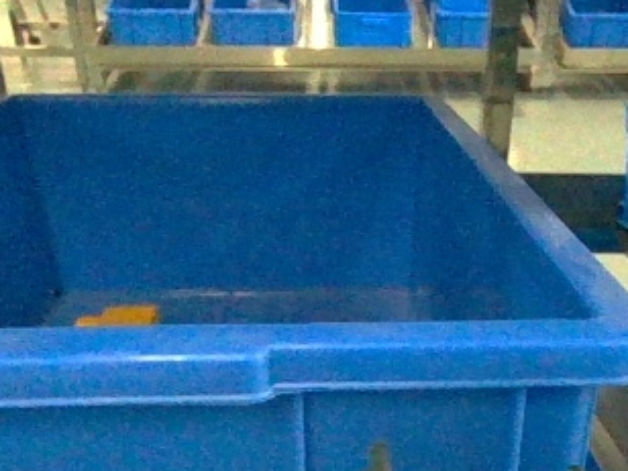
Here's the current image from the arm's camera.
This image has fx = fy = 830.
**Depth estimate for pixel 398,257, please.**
27.8 inches.

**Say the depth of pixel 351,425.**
Roughly 9.5 inches from the viewpoint.

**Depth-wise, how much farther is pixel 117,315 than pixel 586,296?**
That's about 13.6 inches.

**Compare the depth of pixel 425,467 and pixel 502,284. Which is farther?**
That's pixel 502,284.

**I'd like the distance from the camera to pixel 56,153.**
I'd say 27.3 inches.

